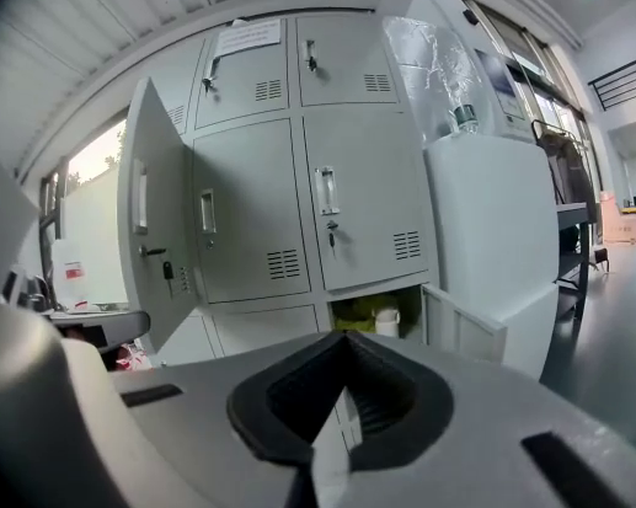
> What's the difference between how far the surface at [410, 324] is and how far the surface at [471, 217] is from the camera?
Just about 26.5 cm.
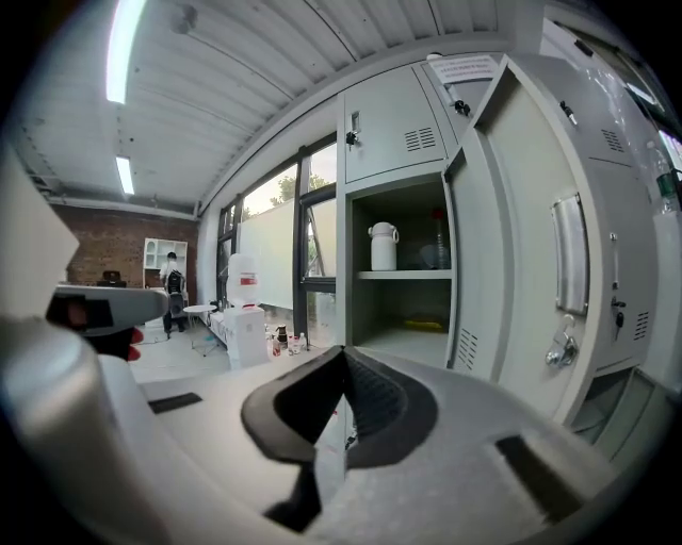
> What's the difference between how far the surface at [229, 138] is and how far the surface at [469, 364] is from the camera?
Just about 127.1 cm.
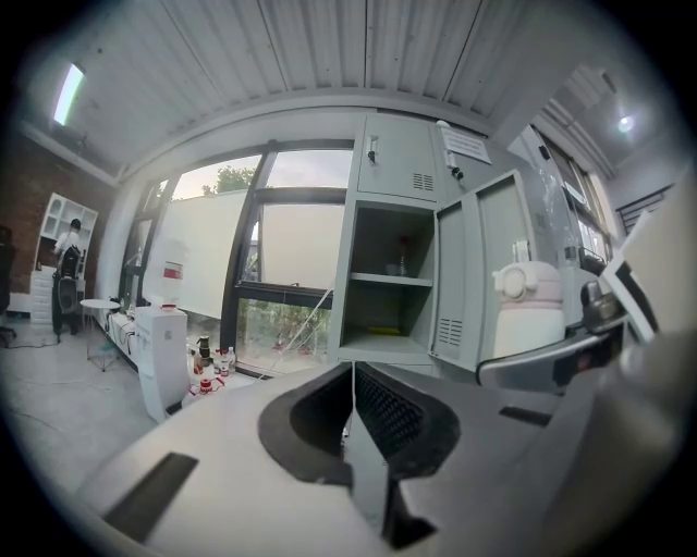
> What's the difference between how far the surface at [285, 151] is and how far the surface at [217, 353] is from the camera?
Just about 42.9 cm.
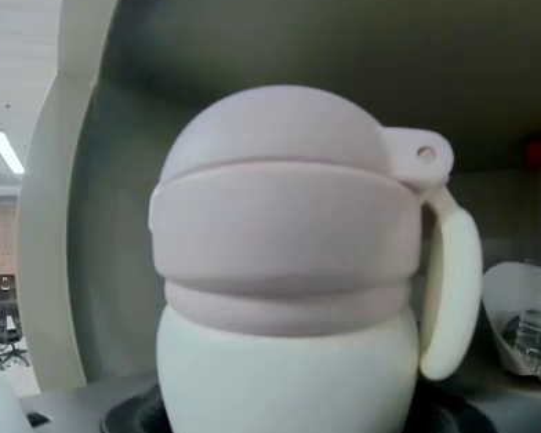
> What's the difference between how far the surface at [463, 199] is and how far the surface at [309, 185] is from the camera?
Just about 17.6 cm.
